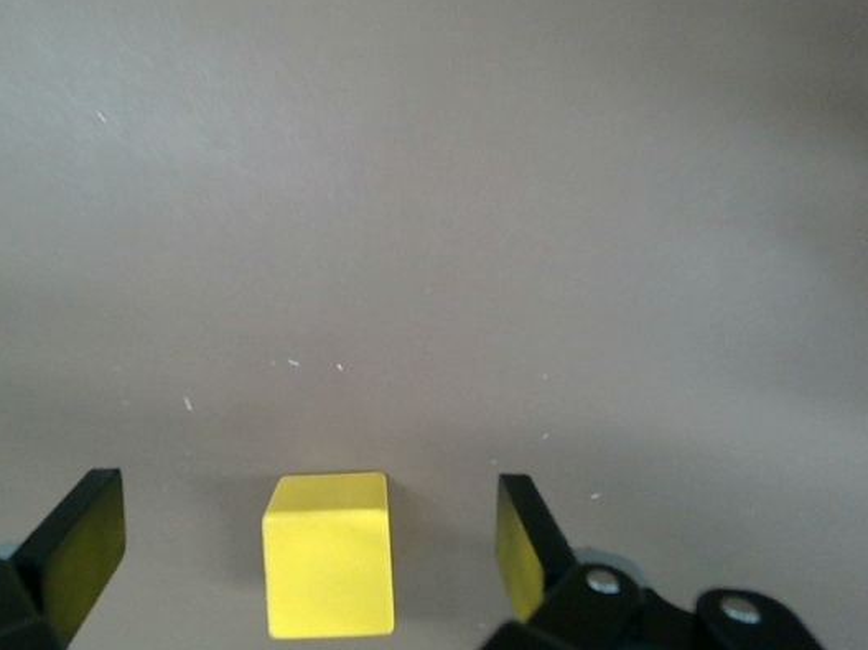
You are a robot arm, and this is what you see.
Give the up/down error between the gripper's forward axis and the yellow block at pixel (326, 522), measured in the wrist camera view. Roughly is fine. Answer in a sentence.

In the tool frame, the yellow block at pixel (326, 522)'s up/down displacement from the approach line is 53 mm down.

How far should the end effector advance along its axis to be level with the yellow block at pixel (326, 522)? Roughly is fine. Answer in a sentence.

The remaining forward travel before the fingers are even with the yellow block at pixel (326, 522) is 78 mm.

